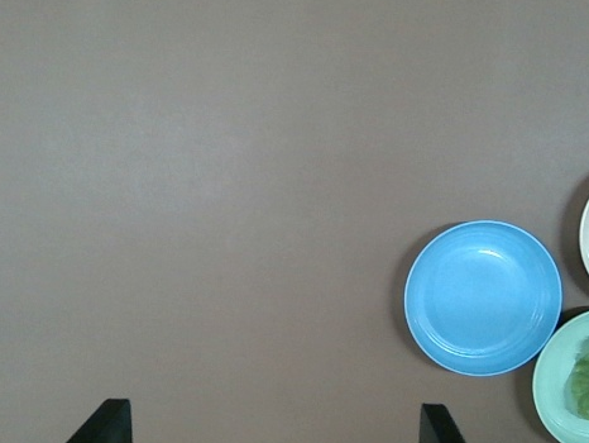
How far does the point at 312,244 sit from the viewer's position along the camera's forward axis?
0.637 m

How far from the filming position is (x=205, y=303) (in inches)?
25.47

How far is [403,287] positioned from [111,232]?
0.390 m

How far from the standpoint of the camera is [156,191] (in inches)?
25.34

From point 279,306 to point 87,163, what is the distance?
312 millimetres

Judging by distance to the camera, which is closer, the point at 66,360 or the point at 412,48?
the point at 412,48

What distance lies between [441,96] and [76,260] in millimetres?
520

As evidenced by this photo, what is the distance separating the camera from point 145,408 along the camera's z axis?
2.157ft

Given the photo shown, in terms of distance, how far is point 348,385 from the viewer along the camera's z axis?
642 millimetres

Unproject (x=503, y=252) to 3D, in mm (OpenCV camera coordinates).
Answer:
(267, 40, 617)

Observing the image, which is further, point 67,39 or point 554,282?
point 67,39

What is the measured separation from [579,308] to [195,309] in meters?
0.503

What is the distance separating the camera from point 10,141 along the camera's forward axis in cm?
65.1

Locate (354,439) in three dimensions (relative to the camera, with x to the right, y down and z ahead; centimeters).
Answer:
(8.1, 29.4, 64.4)

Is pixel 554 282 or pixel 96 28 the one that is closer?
pixel 554 282

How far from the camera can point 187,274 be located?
646 millimetres

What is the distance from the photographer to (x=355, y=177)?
63.0cm

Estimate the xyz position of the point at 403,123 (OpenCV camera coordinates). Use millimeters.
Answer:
(139, -124, 625)

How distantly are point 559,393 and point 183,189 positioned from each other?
557 millimetres

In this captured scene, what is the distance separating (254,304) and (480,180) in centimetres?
33.3

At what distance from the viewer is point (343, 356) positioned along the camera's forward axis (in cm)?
64.1
